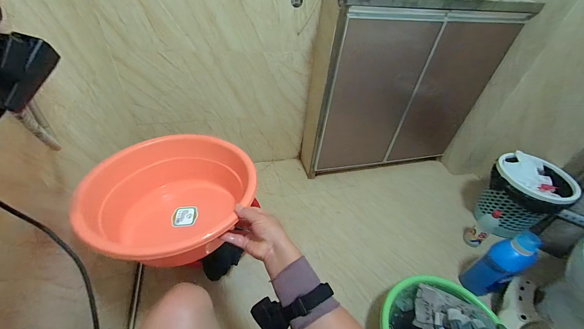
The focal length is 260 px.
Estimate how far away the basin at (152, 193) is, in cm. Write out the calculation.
Edges: (71, 200), (253, 200)
True span ≈ 39.9 cm
Span in pixels = 253 − 71 = 182 px
Distance from the camera = focal length × true span / span in pixels = 260 × 39.9 / 182 = 57.0 cm
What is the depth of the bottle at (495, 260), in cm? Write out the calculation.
Edges: (467, 290), (537, 235)
True span ≈ 30.5 cm
Span in pixels = √((537 − 467)² + (290 − 235)²) = 89 px
Distance from the camera = focal length × true span / span in pixels = 260 × 30.5 / 89 = 89.1 cm
